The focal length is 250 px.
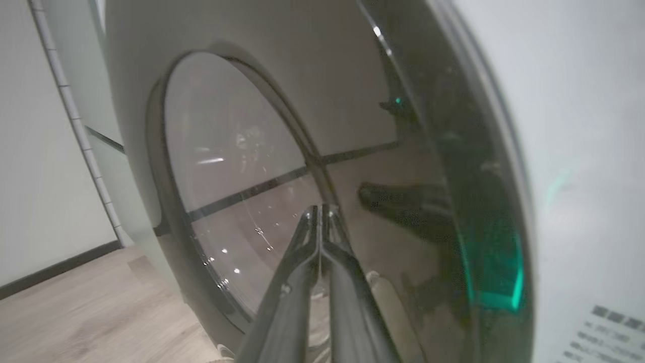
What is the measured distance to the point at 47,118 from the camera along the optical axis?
75.1 cm

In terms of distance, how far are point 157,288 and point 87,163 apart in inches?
20.79

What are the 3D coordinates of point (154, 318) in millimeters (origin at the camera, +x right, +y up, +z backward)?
(-469, -389, -681)

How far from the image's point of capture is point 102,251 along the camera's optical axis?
0.963 meters

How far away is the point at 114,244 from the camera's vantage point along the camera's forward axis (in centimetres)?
100.0

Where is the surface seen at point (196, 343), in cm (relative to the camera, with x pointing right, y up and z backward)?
(-31.1, -40.8, -60.6)

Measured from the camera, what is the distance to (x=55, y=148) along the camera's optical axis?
79.0 cm

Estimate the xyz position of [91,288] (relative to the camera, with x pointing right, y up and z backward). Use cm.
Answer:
(-76.2, -35.8, -79.2)

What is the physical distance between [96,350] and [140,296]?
0.180 metres

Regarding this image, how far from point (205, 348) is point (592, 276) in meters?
0.741

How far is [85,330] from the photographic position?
64.1 centimetres

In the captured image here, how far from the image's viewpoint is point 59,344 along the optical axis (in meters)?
0.601

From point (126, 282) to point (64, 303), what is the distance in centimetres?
17.3

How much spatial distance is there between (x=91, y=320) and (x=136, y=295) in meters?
0.122

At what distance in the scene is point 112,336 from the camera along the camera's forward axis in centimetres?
63.0

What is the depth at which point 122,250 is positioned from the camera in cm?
98.2

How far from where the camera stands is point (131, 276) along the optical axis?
2.775 ft
